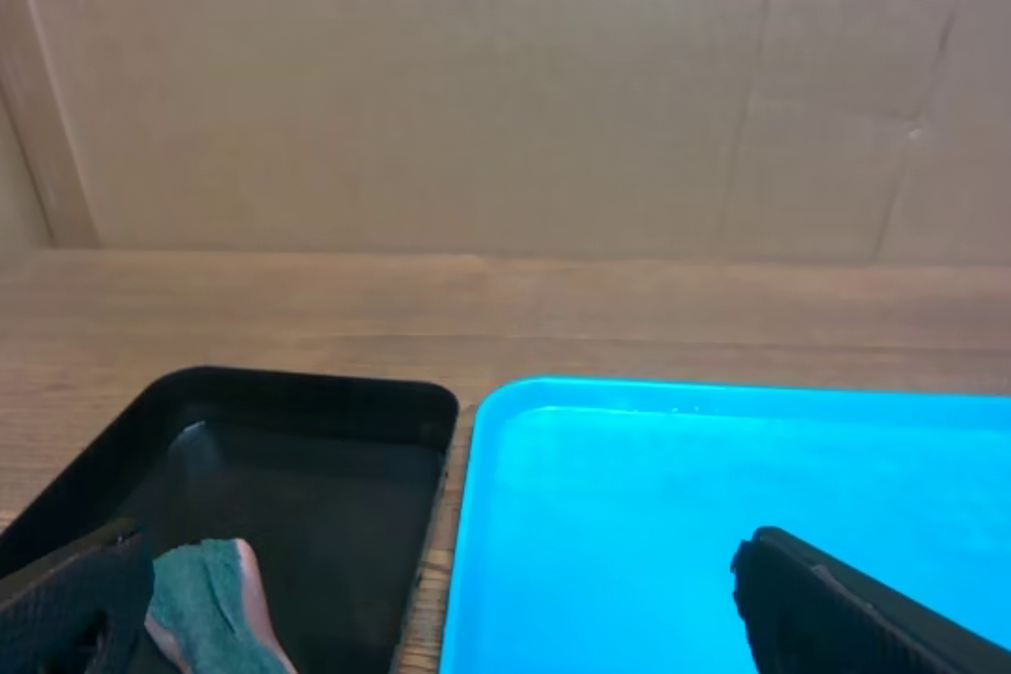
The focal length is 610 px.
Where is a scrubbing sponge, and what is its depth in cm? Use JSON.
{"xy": [206, 616], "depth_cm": 24.1}
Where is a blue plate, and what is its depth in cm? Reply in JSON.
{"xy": [630, 474], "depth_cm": 33.6}
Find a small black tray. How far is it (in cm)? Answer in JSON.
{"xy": [289, 461], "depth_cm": 35.7}
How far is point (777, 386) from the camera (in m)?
0.404
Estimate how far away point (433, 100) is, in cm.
55.3
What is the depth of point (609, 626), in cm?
25.9
